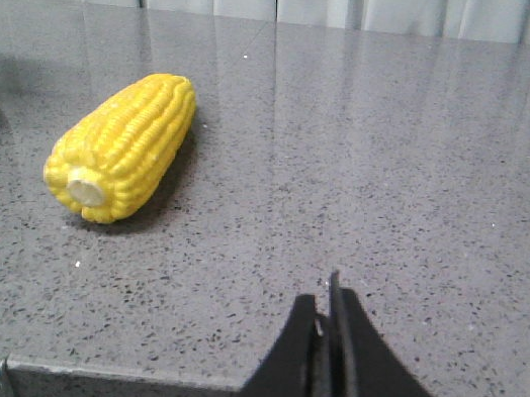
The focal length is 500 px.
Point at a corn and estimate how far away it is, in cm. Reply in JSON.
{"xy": [108, 165], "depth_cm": 23.5}
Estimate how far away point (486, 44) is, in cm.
70.5
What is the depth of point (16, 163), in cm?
30.7
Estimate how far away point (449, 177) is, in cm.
33.6
